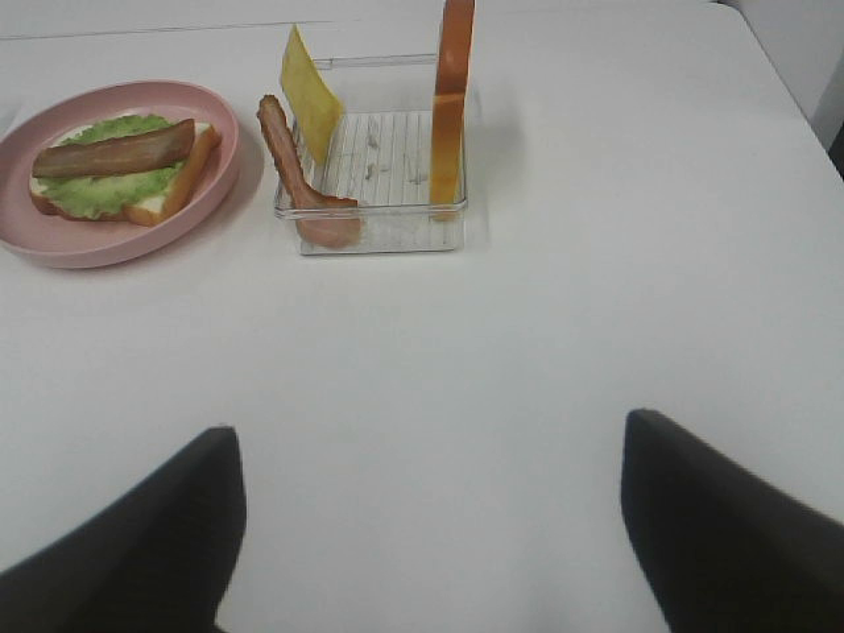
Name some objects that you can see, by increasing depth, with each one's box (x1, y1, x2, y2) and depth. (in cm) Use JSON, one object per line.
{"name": "bacon strip", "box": [257, 95, 363, 248], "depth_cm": 46.4}
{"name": "bread slice", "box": [29, 121, 222, 227], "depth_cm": 49.0}
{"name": "pink plate", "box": [0, 80, 239, 268], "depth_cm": 50.0}
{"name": "bacon strip", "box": [33, 119, 194, 178], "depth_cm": 51.9}
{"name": "yellow cheese slice", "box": [281, 25, 343, 165], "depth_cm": 54.5}

